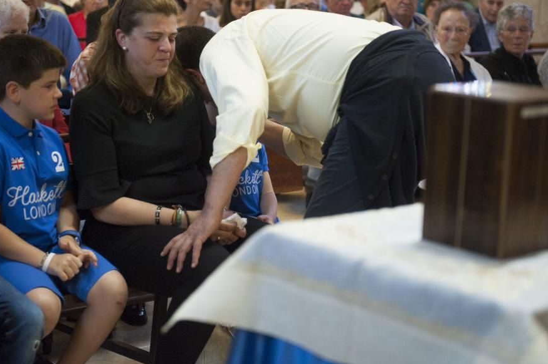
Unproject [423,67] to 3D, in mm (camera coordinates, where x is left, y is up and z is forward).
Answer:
(-422, 322, 2487)

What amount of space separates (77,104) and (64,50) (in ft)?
7.34

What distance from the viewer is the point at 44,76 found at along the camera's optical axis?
2658 mm

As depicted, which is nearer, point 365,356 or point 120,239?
point 365,356

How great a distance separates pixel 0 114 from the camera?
102 inches

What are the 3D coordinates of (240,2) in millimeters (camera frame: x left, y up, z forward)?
(254, 1358, 6644)

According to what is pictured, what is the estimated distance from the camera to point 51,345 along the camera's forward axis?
10.3 feet

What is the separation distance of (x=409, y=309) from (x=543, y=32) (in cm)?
861

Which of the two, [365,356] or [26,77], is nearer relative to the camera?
[365,356]

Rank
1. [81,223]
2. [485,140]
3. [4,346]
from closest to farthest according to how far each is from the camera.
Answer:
[485,140], [4,346], [81,223]

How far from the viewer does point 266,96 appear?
241 cm

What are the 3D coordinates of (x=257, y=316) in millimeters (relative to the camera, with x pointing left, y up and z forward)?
(29, -232, 1513)

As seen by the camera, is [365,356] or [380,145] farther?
[380,145]

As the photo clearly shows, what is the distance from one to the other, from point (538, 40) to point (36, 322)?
317 inches

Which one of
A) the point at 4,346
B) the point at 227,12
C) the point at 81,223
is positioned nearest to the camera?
the point at 4,346

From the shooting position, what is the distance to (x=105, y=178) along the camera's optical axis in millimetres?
2623

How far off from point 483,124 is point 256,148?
106cm

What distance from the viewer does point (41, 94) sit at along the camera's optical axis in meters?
2.63

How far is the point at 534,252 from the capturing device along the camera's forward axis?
4.65 feet

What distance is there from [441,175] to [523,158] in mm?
140

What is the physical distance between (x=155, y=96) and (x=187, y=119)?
0.42ft

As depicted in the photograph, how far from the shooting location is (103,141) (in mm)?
2620

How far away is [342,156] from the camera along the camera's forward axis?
2.46 meters
